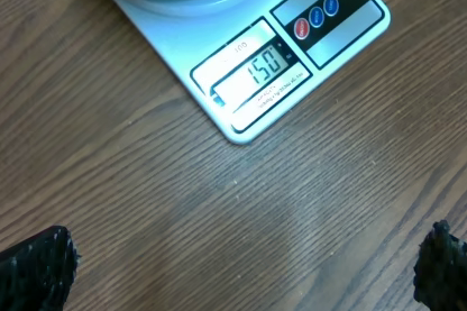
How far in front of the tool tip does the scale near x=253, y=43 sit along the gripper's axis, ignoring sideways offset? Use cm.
18
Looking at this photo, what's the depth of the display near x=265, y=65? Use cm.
26
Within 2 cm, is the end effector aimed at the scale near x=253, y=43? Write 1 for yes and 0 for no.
1
